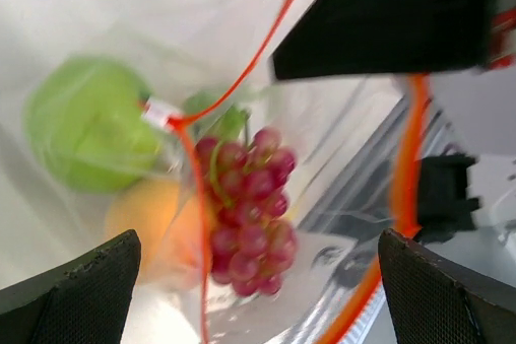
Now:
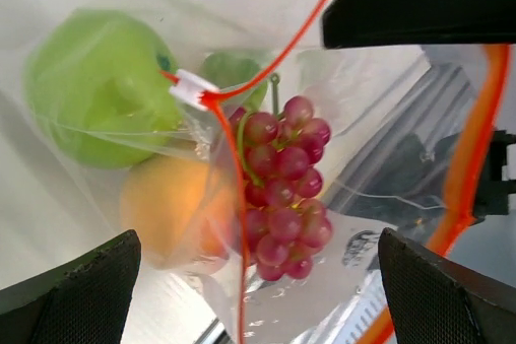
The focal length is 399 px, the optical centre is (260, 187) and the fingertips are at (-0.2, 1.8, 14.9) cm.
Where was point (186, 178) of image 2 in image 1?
[162, 199]
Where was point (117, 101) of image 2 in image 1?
[102, 130]
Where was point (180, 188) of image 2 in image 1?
[157, 208]
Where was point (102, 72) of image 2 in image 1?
[89, 106]
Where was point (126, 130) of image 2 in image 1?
[109, 154]
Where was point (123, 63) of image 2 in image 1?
[108, 98]
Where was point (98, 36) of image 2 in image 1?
[87, 75]
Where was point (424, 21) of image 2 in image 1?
[349, 59]
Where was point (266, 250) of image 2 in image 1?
[237, 265]
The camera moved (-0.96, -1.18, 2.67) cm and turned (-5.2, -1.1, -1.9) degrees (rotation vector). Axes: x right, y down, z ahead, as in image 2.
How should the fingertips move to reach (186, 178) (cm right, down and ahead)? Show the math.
Same point in image 1: (162, 199)
Lens distortion: small
Without the rotation = (162, 199) rotated by (5.2, 1.1, 1.9) degrees = (170, 160)
Parallax in y = 160 - 178 = -18 px
Pixels from centre = 160 - 187 = -27 px
Depth = (focal length × move down - pixels from centre × move ahead) / parallax = (399 × (-1.18) - (-27) × 2.67) / (-18) = (-470.82 - (-72.09)) / (-18) = -398.73 / (-18) = 22.2 cm
Right of the camera = (x - centre x) × depth / focal length = (186 - 260) × 22.2 / 399 = -4.1 cm
Down from the camera = (y - centre y) × depth / focal length = (178 - 187) × 22.2 / 399 = -0.5 cm
From the fingertips = (right, down, depth) - fingertips = (-4.1, -0.5, 22.2) - (-0.2, 1.8, 14.9) = (-3.9, -2.3, 7.3) cm
Between the fingers? no
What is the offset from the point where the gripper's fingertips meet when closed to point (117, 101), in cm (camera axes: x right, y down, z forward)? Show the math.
Same point in image 1: (102, 130)
Lens distortion: too large to triangulate
Estimated depth ≈ 19.5 cm
Right of the camera = (x - centre x) × depth / focal length = (117 - 260) × 19.5 / 399 = -7.0 cm
Down from the camera = (y - centre y) × depth / focal length = (101 - 187) × 19.5 / 399 = -4.2 cm
From the fingertips = (right, down, depth) - fingertips = (-7.0, -4.2, 19.5) - (-0.2, 1.8, 14.9) = (-6.8, -6.0, 4.6) cm
Between the fingers? no
